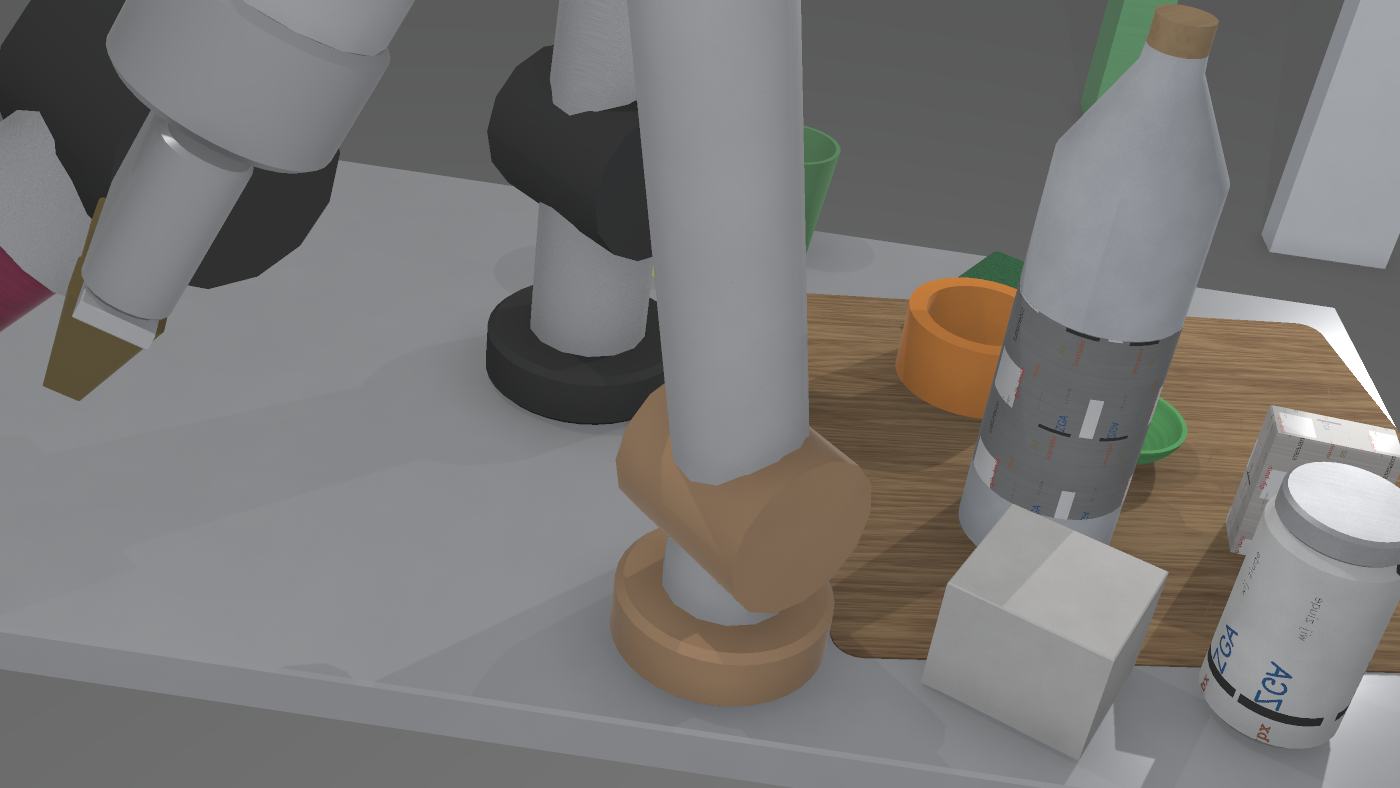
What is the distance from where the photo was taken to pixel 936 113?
3.91 meters

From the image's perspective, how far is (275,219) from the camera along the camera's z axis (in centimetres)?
61.8

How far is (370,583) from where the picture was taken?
81.3cm

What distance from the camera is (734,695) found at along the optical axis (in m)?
0.76

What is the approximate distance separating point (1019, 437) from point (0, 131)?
1.704 feet

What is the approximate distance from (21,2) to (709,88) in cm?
369.4

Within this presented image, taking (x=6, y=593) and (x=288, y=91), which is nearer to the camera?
(x=288, y=91)

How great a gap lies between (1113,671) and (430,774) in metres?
1.35

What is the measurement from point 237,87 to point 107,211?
67 mm

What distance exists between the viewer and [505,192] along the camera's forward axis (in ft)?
3.94

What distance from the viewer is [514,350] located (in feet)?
3.12

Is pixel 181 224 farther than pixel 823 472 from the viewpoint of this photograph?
No

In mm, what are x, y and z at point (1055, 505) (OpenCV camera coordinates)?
(193, 61, 859)

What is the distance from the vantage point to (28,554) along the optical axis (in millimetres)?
800

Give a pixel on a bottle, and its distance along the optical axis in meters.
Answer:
(1104,291), 0.788 meters

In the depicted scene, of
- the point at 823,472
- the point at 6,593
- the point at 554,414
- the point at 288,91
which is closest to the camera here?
the point at 288,91

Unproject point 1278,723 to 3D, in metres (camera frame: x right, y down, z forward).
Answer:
(0.284, 0.162, 0.777)

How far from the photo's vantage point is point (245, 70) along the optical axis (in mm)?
430
